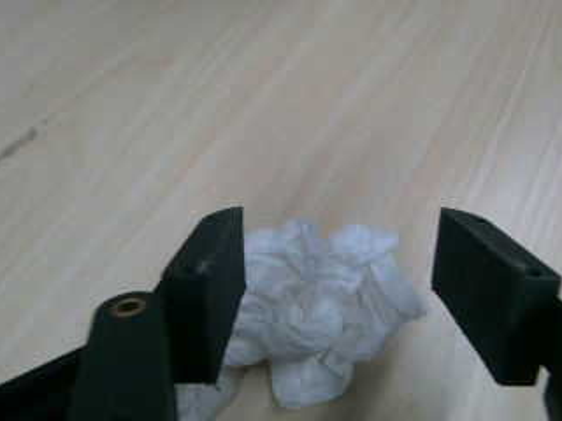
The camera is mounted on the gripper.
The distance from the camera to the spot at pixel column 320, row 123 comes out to 17.2 centimetres.
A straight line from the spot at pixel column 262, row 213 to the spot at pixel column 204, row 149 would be 4.1 centimetres long.
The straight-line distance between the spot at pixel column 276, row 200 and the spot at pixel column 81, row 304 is 8.2 centimetres.
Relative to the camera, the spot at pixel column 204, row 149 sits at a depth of 17.0 centimetres.
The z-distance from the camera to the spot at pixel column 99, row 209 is 16.1 centimetres.
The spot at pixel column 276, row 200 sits 15.7 centimetres from the camera.
